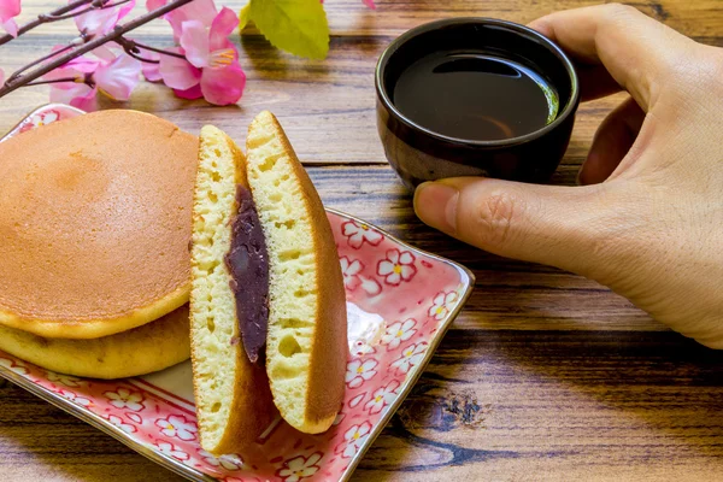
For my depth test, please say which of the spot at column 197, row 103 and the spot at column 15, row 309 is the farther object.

The spot at column 197, row 103.

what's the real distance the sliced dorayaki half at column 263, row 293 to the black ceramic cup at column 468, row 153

8 cm.

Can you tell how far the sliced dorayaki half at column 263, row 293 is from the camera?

36 cm.

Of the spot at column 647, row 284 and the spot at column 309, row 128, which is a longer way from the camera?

The spot at column 309, row 128.

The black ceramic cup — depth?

38 cm.

